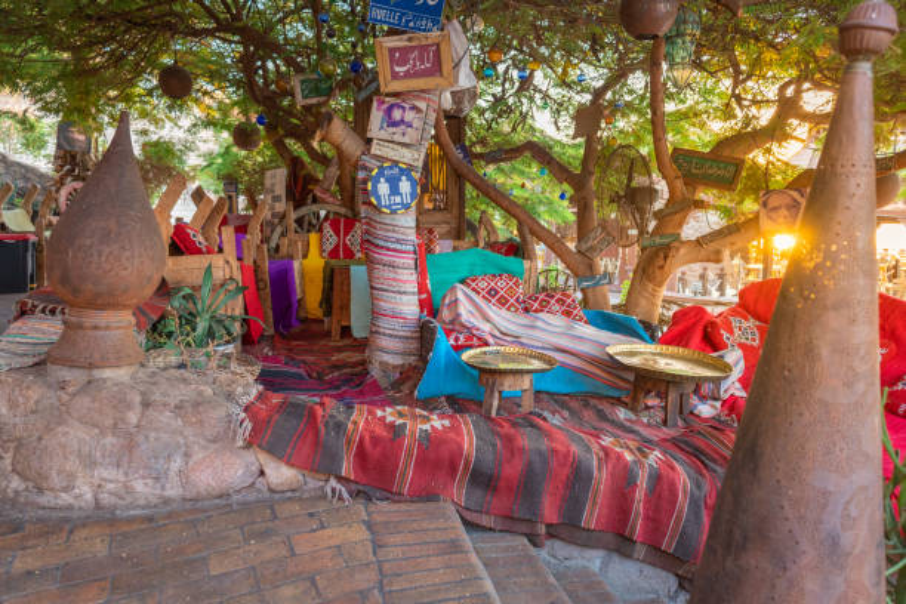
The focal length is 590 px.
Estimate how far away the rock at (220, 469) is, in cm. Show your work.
Edges: (181, 478), (260, 466)
Real size ≈ 31.4 cm
Apparent size = sqrt((260 - 181)^2 + (478 - 466)^2) = 80 px
Distance = focal length * real size / apparent size = 590 * 31.4 / 80 = 231.6 cm
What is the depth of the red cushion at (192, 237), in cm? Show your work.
Edges: (176, 222), (204, 254)
Real size ≈ 29.4 cm
Apparent size = sqrt((204 - 176)^2 + (254 - 222)^2) = 43 px
Distance = focal length * real size / apparent size = 590 * 29.4 / 43 = 403.4 cm
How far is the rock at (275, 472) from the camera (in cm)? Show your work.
Edges: (253, 454), (304, 482)
Real size ≈ 23.6 cm
Apparent size = sqrt((304 - 253)^2 + (482 - 454)^2) = 58 px
Distance = focal length * real size / apparent size = 590 * 23.6 / 58 = 240.1 cm
